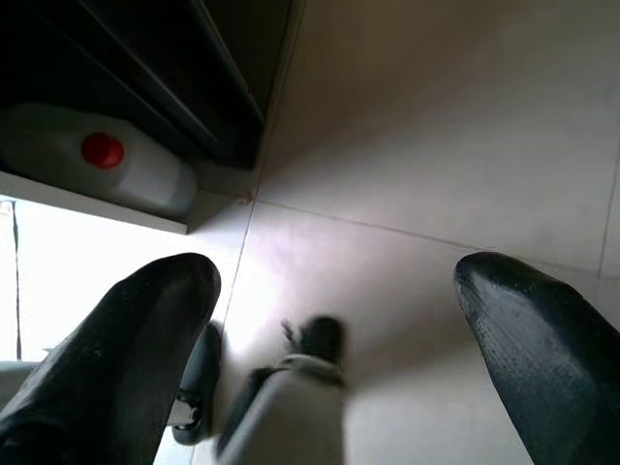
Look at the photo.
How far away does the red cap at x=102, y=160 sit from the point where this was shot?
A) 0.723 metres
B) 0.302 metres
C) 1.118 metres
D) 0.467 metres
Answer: D
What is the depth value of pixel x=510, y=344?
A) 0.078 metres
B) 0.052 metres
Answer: A
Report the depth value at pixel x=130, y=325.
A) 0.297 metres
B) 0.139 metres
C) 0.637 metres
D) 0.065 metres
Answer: D
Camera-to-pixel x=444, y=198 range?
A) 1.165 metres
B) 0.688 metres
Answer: B
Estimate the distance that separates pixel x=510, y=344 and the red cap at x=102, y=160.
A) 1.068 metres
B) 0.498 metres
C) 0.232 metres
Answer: B
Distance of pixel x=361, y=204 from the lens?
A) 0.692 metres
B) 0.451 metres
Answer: A
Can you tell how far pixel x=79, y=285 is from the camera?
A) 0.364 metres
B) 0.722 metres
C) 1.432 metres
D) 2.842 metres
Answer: B
